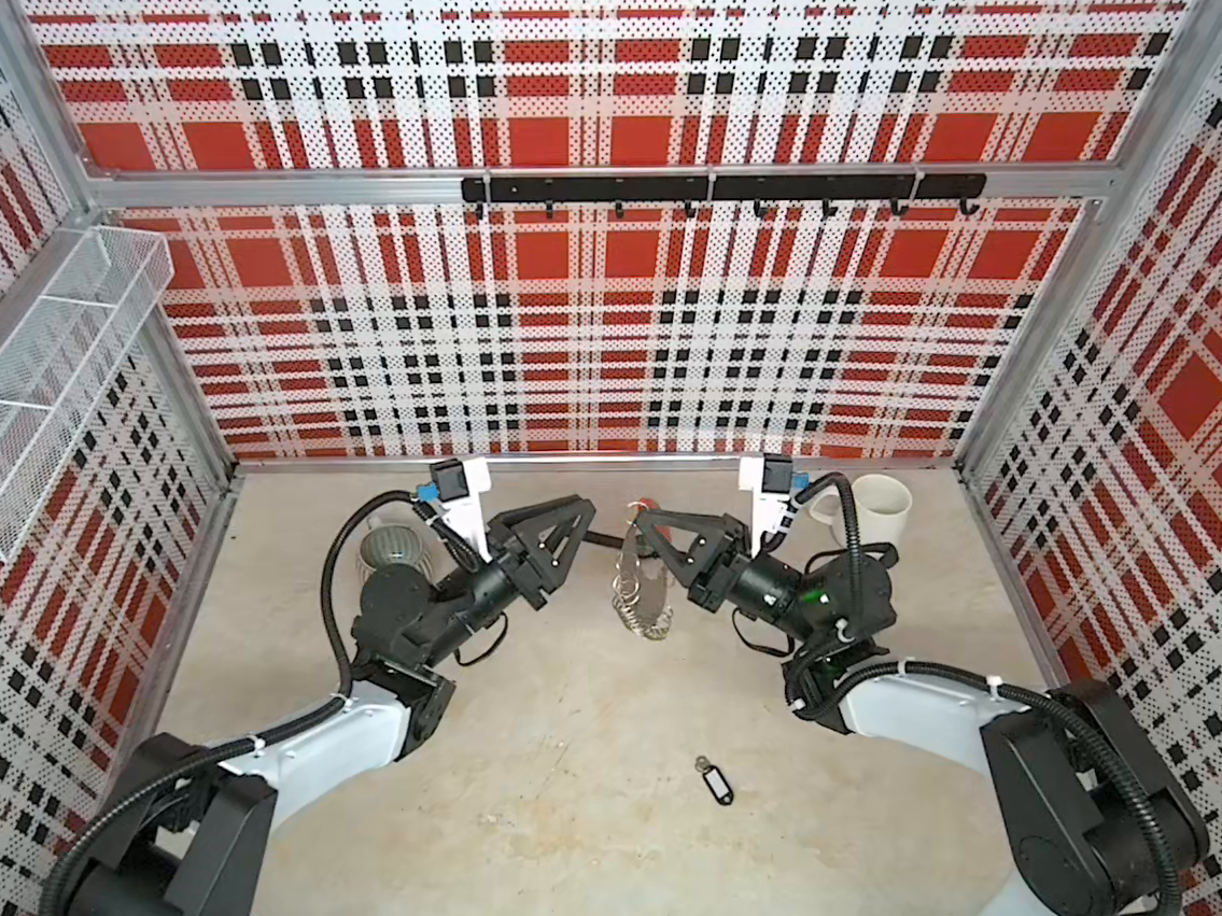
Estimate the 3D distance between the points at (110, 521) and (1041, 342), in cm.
124.7
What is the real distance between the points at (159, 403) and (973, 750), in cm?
108.9
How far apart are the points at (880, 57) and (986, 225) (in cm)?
27.1
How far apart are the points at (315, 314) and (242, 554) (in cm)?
36.0
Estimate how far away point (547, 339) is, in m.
1.142
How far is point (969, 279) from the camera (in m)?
1.044
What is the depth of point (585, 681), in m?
0.994
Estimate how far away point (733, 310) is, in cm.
109.7
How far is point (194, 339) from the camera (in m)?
1.109
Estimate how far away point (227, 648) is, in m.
1.038
